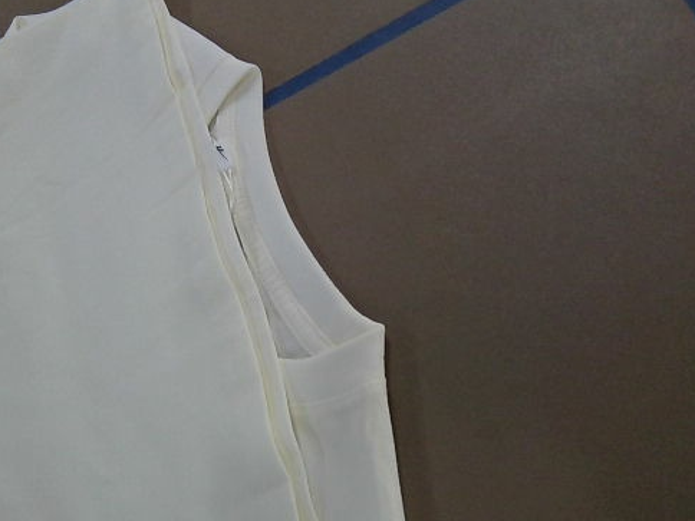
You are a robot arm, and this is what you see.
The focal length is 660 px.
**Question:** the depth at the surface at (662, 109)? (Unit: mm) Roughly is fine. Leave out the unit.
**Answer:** 263

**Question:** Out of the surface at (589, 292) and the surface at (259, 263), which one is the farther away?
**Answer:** surface at (259, 263)

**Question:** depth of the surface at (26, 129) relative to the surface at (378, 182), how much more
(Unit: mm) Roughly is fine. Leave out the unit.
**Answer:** 126

